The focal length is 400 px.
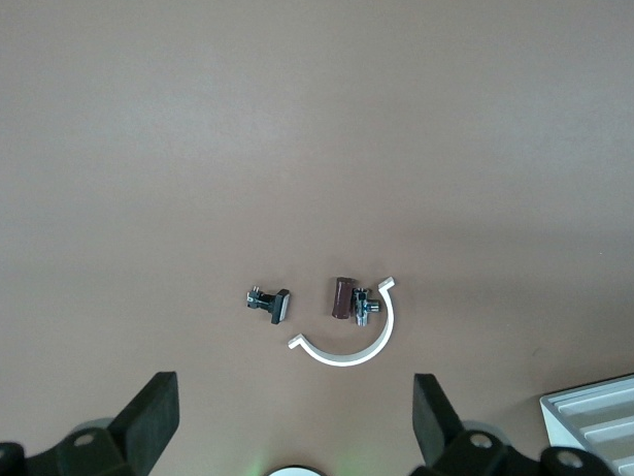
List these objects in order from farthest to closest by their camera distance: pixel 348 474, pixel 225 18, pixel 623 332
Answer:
pixel 348 474, pixel 623 332, pixel 225 18

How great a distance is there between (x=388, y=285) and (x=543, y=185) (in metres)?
0.279

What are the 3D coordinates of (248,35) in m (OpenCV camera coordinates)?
(-0.099, -0.295, 0.586)

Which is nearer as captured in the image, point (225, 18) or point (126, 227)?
point (225, 18)

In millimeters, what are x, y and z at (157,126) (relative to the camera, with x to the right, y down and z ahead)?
(-245, -171, 615)

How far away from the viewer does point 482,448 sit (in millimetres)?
99

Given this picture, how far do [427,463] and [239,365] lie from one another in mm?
589

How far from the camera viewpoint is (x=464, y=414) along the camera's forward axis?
2.194ft

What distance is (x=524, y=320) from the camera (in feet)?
2.085

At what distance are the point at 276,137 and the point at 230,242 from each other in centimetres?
17.9

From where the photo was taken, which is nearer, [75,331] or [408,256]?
[408,256]

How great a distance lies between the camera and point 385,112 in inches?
23.35

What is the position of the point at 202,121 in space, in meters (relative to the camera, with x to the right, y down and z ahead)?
(-0.174, -0.177, 0.610)

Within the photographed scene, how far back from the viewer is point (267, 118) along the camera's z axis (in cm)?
60.4

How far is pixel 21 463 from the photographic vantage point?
0.331ft

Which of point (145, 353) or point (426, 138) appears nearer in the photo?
point (426, 138)

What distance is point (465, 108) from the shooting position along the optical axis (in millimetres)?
586

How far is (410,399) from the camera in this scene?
0.668 metres

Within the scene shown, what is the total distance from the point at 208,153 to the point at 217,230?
0.396ft

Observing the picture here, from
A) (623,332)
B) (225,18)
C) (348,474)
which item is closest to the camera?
(225,18)

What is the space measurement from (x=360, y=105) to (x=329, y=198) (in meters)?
0.145

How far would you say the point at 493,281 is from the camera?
0.627 metres

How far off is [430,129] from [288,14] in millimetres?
264
